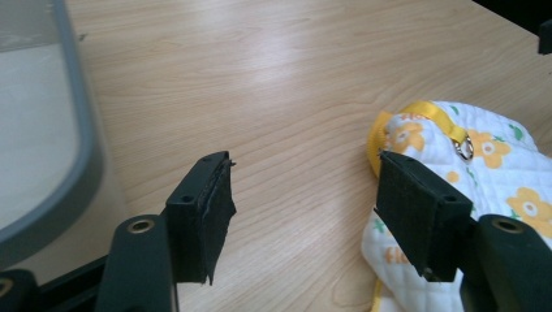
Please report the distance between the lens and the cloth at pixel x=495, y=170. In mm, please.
186 millimeters.
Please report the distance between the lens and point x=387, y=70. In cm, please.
31.9 centimeters.
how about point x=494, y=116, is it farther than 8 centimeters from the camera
Yes.
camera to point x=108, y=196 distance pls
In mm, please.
128 millimeters.
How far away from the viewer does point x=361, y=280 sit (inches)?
7.0 inches.
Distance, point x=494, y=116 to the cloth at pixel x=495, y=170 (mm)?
47 millimeters.
